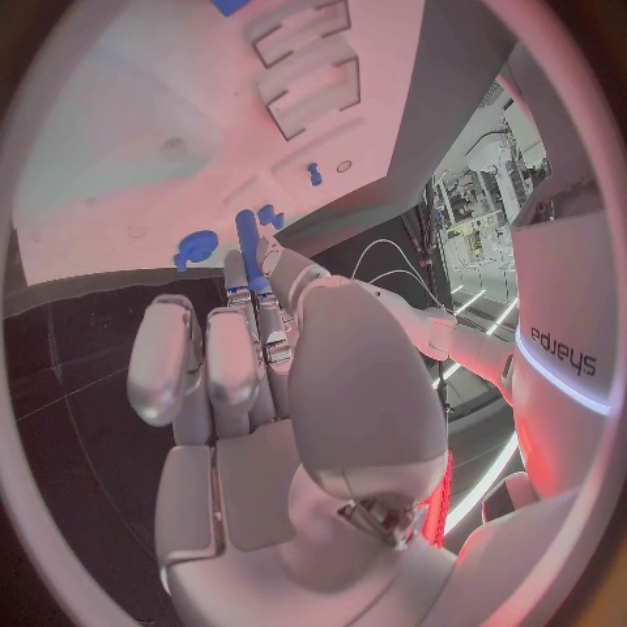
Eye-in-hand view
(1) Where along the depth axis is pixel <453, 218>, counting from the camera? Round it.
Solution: 2.26 metres
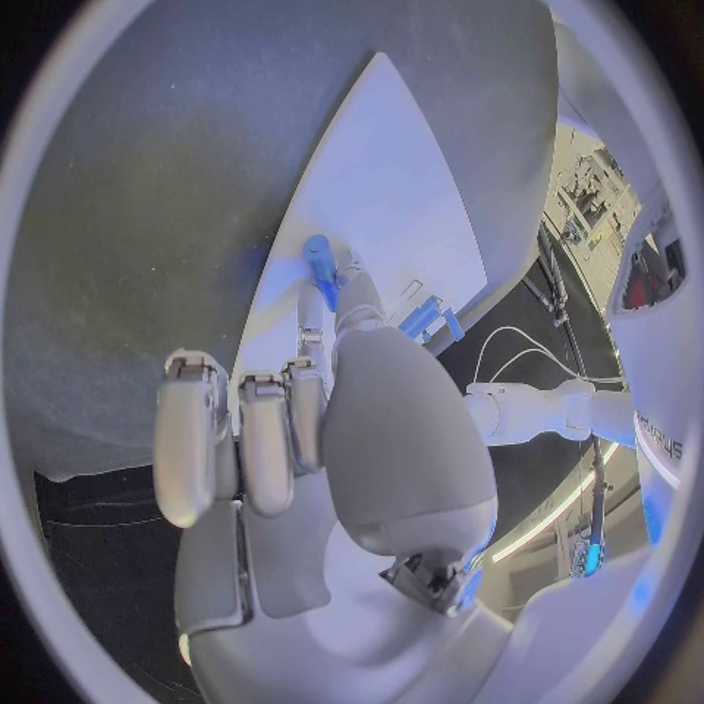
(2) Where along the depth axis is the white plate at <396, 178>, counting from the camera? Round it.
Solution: 0.09 metres
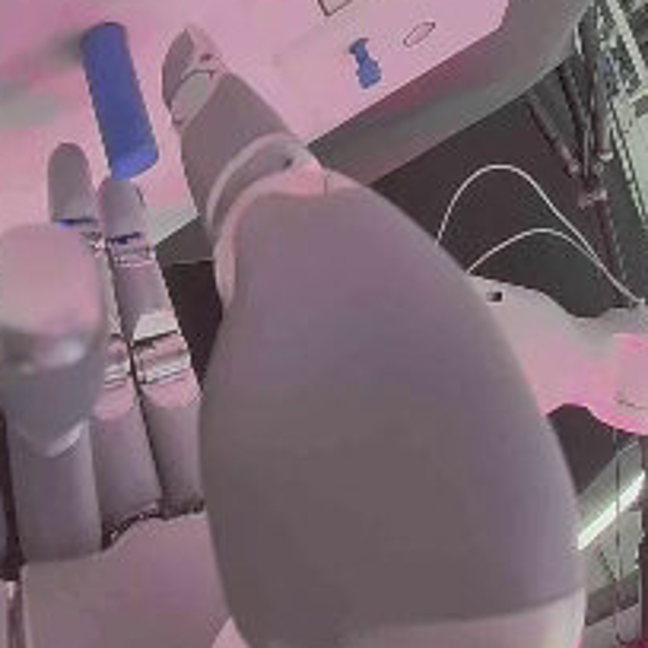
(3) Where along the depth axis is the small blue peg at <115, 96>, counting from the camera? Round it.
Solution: 0.11 metres
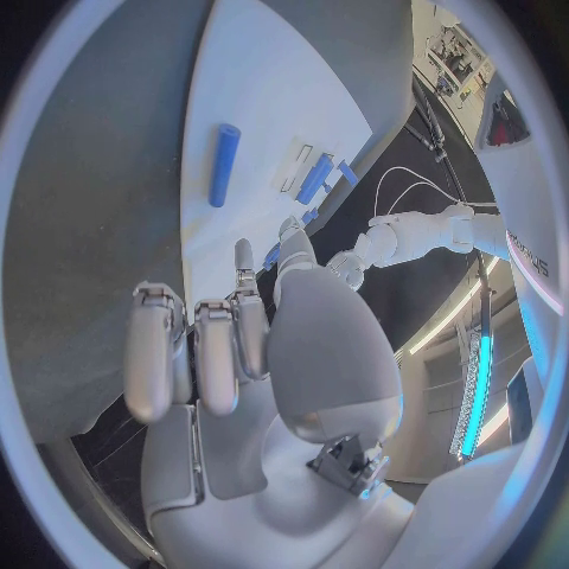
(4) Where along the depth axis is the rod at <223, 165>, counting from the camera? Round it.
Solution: 0.09 metres
